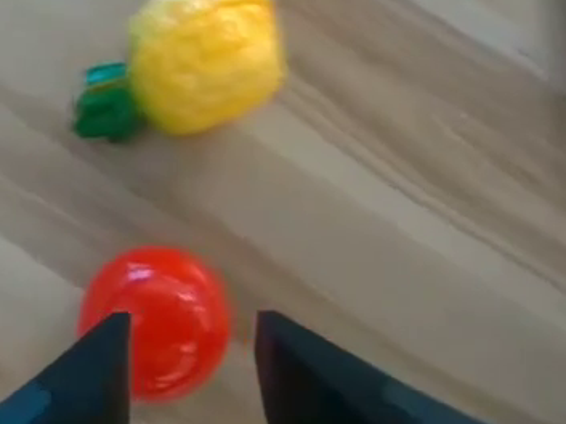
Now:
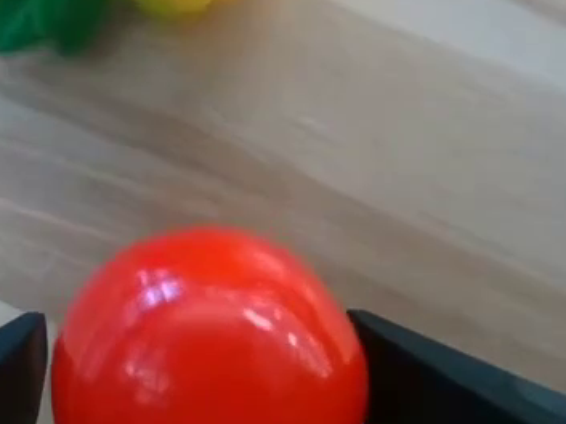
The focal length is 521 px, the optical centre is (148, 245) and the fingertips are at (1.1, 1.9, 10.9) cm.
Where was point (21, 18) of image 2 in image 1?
[97, 123]
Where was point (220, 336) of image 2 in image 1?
[166, 297]
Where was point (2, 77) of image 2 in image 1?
[76, 145]
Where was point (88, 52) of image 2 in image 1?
[126, 142]
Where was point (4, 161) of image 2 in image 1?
[68, 191]
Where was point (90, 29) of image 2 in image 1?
[130, 135]
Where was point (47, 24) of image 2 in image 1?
[110, 129]
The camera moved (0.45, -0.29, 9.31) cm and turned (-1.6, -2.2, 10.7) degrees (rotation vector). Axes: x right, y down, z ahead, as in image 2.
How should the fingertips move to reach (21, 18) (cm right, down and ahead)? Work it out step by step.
In image 1: (97, 123)
Lens distortion: small
Corrected for the turn = (97, 123) rotated by (1.6, 2.2, -10.7) degrees = (94, 118)
Disparity in y = 118 − 18 = 100 px
Pixels from centre = 118 − 245 = -127 px
Depth = (focal length × move down − pixels from centre × move ahead) ÷ disparity = (521 × (-0.29) − (-127) × 9.31) ÷ 100 = (-151.09 − (-1182.37)) ÷ 100 = 1031.28 ÷ 100 = 10.3 cm
Right of the camera = (x − centre x) × depth ÷ focal length = (21 − 148) × 10.3 ÷ 521 = -2.5 cm
Down from the camera = (y − centre y) × depth ÷ focal length = (18 − 245) × 10.3 ÷ 521 = -4.5 cm
From the fingertips = (right, down, depth) − fingertips = (-2.5, -4.5, 10.3) − (1.1, 1.9, 10.9) = (-3.6, -6.4, -0.6) cm
Between the fingers? no
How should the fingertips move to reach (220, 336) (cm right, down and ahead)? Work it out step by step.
In image 1: (166, 297)
Lens distortion: small
Corrected for the turn = (166, 297) rotated by (1.6, 2.2, -10.7) degrees = (194, 276)
Disparity in y = 276 − 336 = -60 px
Pixels from centre = 276 − 245 = 31 px
Depth = (focal length × move down − pixels from centre × move ahead) ÷ disparity = (521 × (-0.29) − 31 × 9.31) ÷ (-60) = (-151.09 − 288.61) ÷ (-60) = -439.7 ÷ (-60) = 7.3 cm
Right of the camera = (x − centre x) × depth ÷ focal length = (220 − 148) × 7.3 ÷ 521 = 1.0 cm
Down from the camera = (y − centre y) × depth ÷ focal length = (336 − 245) × 7.3 ÷ 521 = 1.3 cm
From the fingertips = (right, down, depth) − fingertips = (1.0, 1.3, 7.3) − (1.1, 1.9, 10.9) = (-0.1, -0.6, -3.6) cm
Between the fingers? maybe
